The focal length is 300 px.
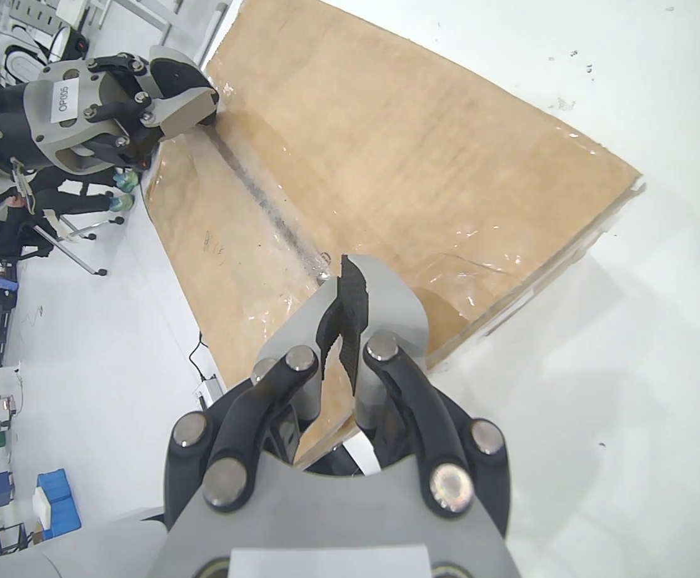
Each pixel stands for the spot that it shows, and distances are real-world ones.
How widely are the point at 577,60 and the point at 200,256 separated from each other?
14.09 inches

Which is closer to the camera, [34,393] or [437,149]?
[437,149]

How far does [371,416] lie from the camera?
9.2 cm

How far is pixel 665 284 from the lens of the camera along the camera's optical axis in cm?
20.5

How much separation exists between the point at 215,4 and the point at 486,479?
2.49m

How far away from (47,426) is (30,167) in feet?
14.63

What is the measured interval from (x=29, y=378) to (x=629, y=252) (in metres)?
5.43

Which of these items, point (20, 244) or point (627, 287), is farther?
point (20, 244)

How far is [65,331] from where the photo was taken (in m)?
2.71

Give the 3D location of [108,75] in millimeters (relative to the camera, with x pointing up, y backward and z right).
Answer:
(149, -189, -169)

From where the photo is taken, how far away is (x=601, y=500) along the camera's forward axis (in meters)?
0.22

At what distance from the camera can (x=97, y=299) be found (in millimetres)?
2318

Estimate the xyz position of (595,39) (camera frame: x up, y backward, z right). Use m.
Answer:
(0.211, -0.227, 0.208)

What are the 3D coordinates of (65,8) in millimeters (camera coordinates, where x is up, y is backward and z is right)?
(1488, -1326, -1507)

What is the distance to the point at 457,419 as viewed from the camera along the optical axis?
0.246 ft

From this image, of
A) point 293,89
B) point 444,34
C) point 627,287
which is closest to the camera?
point 293,89

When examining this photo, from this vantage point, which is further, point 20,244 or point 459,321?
point 20,244

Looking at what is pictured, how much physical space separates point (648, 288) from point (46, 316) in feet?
15.12

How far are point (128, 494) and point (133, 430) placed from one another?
0.51 metres

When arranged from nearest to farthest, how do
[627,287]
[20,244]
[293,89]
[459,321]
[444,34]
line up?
[459,321], [293,89], [627,287], [444,34], [20,244]

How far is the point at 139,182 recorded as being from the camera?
6.658 ft

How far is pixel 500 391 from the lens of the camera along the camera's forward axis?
26.6 cm

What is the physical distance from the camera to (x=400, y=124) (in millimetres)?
141
